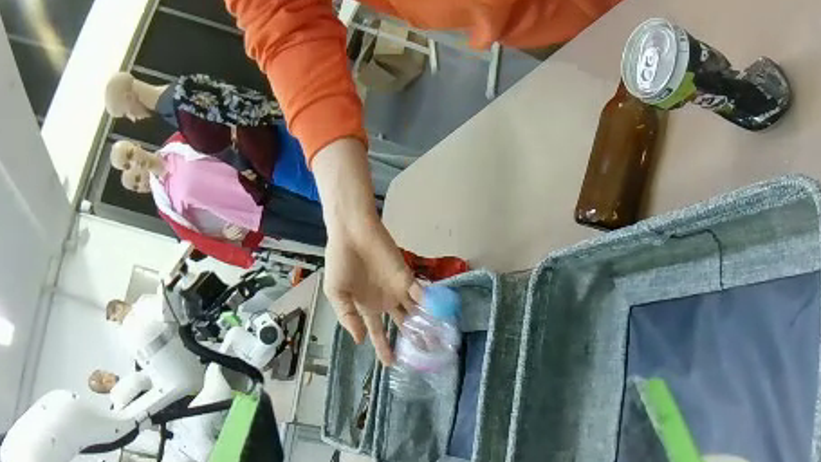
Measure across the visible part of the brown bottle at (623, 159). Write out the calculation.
Actual span ≈ 5.4 cm
Edge pixels: (592, 151), (649, 167)
Apparent span = sqrt((649 - 592)^2 + (167 - 151)^2) = 59 px
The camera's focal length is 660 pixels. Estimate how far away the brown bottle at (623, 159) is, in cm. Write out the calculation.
Distance = focal length * actual span / apparent span = 660 * 5.4 / 59 = 60.4 cm
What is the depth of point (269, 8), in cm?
78.3
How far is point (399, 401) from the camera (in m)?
0.797
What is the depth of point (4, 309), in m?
3.906
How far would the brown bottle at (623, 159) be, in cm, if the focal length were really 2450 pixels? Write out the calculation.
Distance = focal length * actual span / apparent span = 2450 * 5.4 / 59 = 224.2 cm
